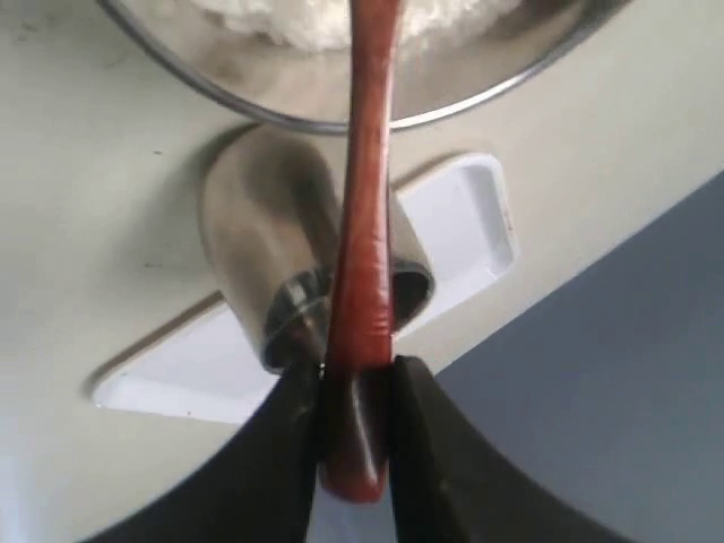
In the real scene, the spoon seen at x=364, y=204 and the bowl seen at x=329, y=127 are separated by 0.029 meters, point to point.
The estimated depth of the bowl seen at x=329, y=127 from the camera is 0.125 meters.
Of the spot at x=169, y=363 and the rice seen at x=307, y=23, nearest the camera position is the rice seen at x=307, y=23.
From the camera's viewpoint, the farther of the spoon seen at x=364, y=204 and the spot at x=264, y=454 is the spoon seen at x=364, y=204.
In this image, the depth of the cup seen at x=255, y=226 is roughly 0.182 meters.
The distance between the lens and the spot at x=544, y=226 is 0.422 meters.
